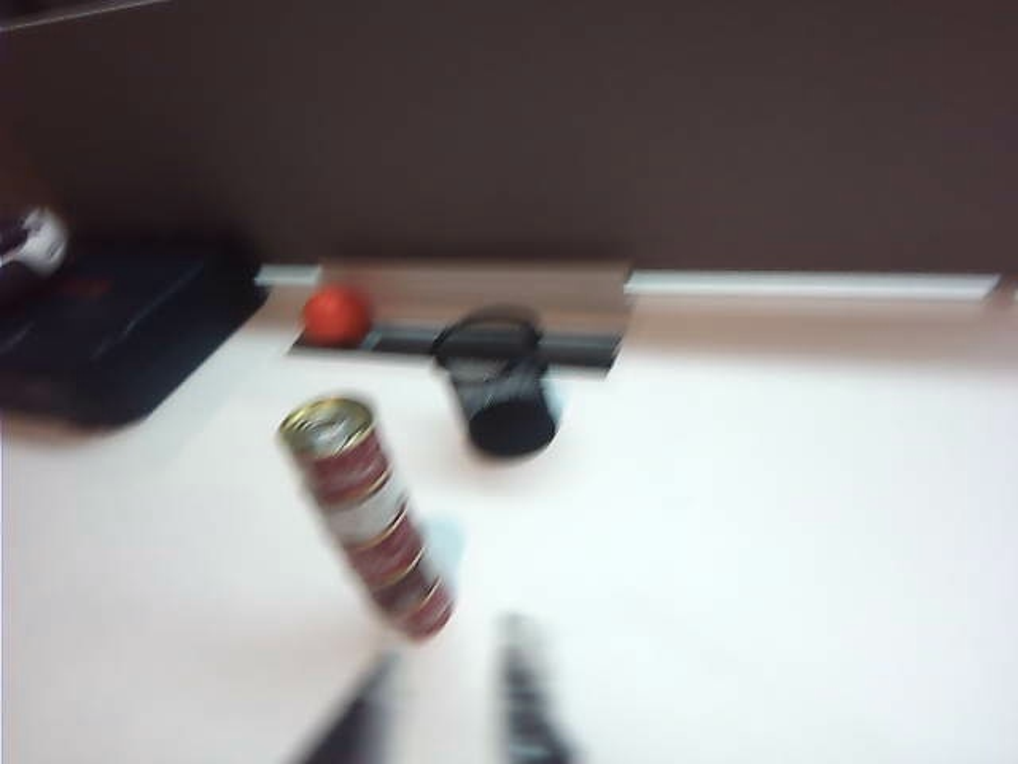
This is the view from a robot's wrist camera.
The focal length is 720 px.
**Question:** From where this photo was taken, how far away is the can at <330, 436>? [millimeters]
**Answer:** 394 mm

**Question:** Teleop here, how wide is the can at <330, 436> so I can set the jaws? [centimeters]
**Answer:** 4.3 cm

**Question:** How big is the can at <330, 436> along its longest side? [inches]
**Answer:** 2.5 in

